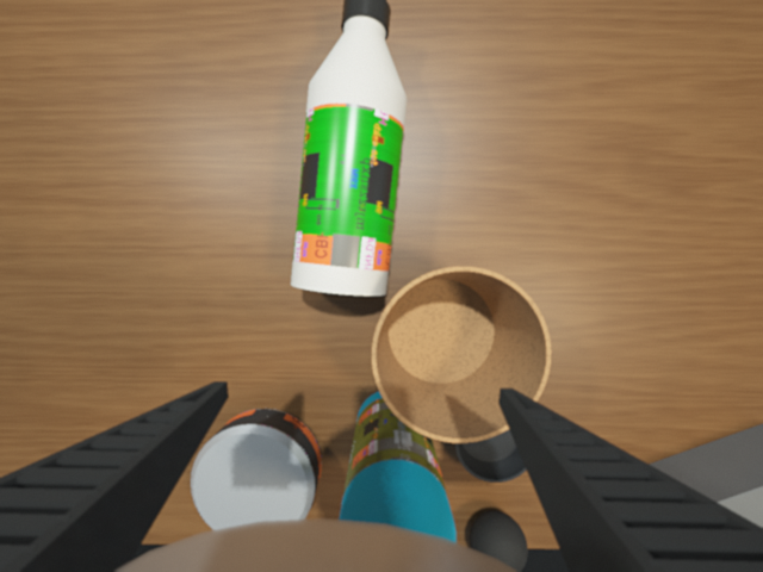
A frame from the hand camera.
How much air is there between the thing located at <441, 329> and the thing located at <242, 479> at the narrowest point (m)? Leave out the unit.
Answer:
0.078
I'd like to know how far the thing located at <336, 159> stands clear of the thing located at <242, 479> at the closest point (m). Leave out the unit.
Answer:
0.098
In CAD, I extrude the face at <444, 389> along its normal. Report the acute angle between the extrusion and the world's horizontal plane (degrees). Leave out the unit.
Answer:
9
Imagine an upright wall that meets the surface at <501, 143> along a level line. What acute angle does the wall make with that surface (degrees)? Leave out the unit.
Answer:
90
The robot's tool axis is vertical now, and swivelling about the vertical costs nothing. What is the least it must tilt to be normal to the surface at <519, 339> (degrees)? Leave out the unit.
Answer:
83
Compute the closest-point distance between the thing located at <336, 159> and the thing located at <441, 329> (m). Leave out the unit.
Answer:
0.005
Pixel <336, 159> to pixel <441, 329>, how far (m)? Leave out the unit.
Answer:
0.140
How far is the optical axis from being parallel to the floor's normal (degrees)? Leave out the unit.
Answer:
4
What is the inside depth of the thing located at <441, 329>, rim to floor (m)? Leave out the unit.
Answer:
0.069
